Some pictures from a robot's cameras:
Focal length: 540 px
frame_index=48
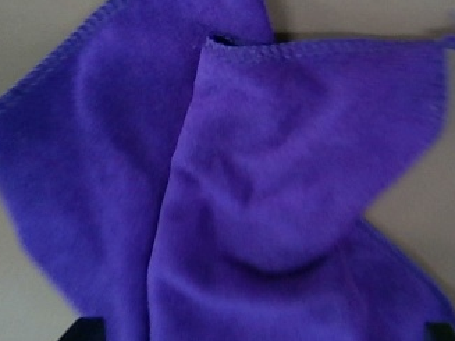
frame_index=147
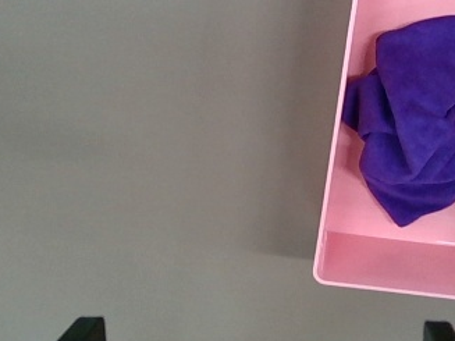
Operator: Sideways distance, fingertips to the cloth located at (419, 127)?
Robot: right: 13.0 cm
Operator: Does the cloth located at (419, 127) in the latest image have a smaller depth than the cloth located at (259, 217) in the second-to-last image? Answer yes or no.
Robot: no
